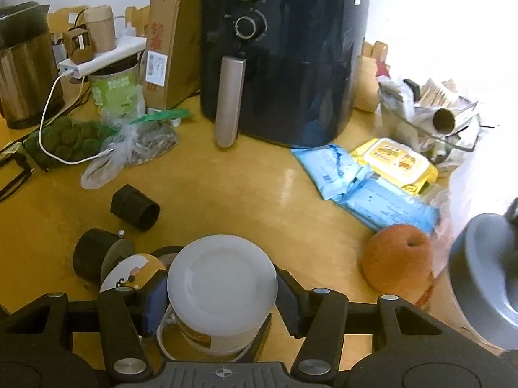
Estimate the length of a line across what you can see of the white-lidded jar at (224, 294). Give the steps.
Actual size ≈ 4.8 cm
Endpoints: (171, 263), (265, 319)
Size in the image = √((265 − 171)² + (319 − 263)²) = 109 px
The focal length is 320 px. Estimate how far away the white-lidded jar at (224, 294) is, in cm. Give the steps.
Distance = focal length × actual size / size in the image = 320 × 4.8 / 109 = 14.1 cm
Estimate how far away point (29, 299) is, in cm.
29.8
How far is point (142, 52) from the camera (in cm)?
52.5
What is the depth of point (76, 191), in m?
0.426
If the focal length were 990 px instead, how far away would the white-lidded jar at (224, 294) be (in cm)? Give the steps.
Distance = focal length × actual size / size in the image = 990 × 4.8 / 109 = 43.6 cm
